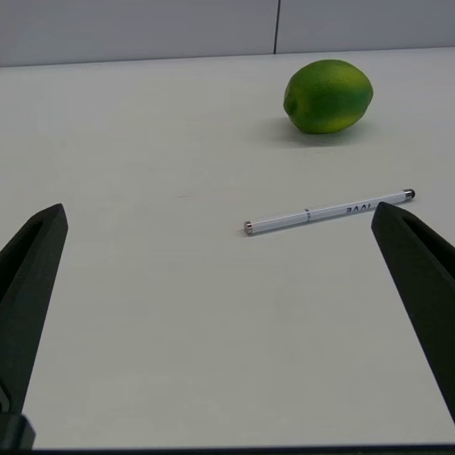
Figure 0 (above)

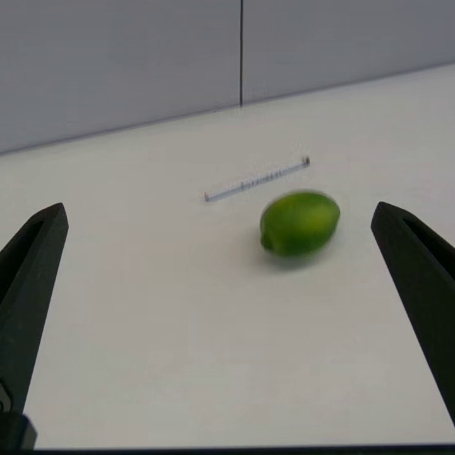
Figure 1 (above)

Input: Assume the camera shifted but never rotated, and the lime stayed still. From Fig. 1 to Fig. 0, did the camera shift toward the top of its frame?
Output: No.
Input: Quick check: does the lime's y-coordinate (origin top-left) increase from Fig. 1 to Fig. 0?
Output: No.
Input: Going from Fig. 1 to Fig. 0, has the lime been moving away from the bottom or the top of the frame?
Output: The bottom.
